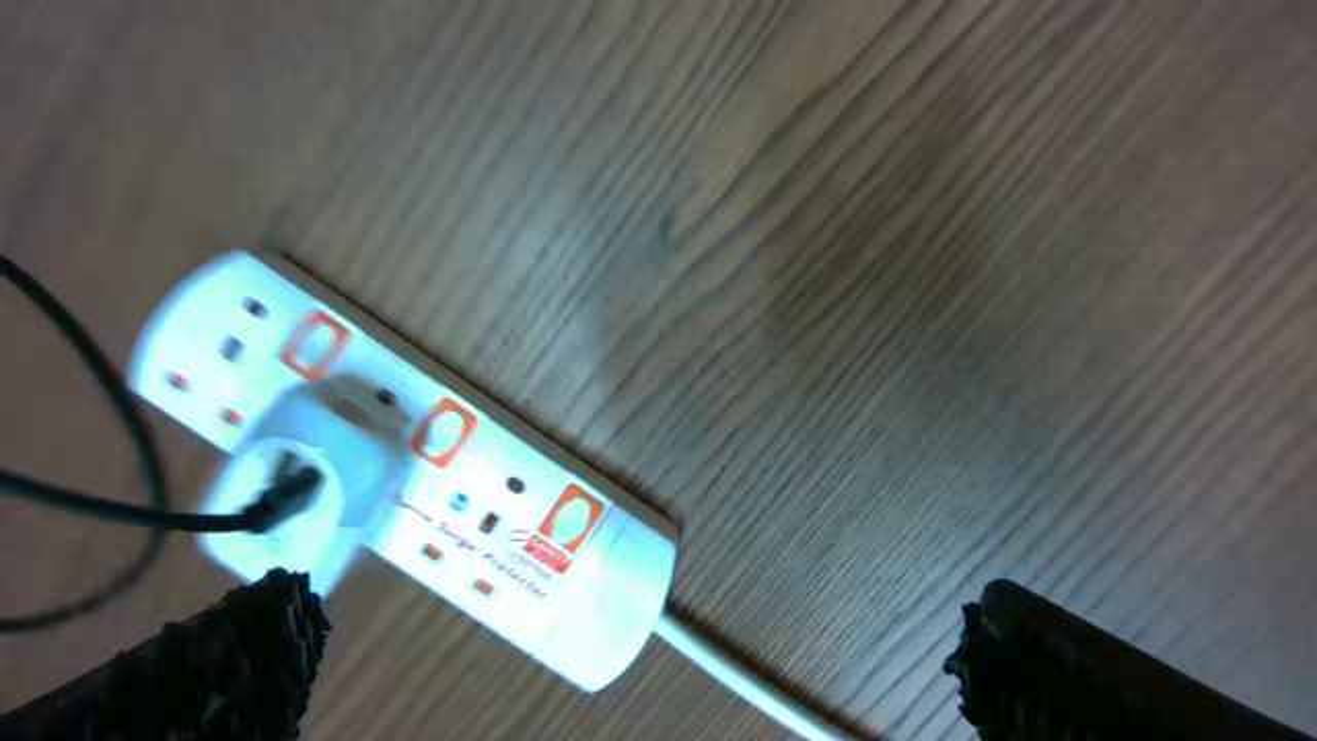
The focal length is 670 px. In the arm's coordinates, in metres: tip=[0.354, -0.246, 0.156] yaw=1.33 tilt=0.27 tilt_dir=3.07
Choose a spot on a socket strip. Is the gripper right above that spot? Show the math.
Socket strip: pixel (527, 542)
Where the gripper would land: (673, 392)
Error right in the picture ~ -0.049 m
Error up in the picture ~ -0.050 m
Picture right, in the arm's axes = (cos(yaw), sin(yaw)) = (cos(1.33), sin(1.33)) = (0.238, 0.971)
Picture up, in the arm's axes = (-sin(yaw), cos(yaw)) = (-0.971, 0.238)
Move = error right * picture right + error up * picture up = -0.049 * (0.238, 0.971) + (-0.050) * (-0.971, 0.238) = (0.037, -0.059) m
Target = tip + move = (0.354, -0.246) + (0.037, -0.059) = (0.391, -0.305) m
Distance to move = sqrt(0.037**2 + (-0.059)**2) = 0.070 m
Lined up (within 0.02 m)? 0.070 >= 0.02, so no
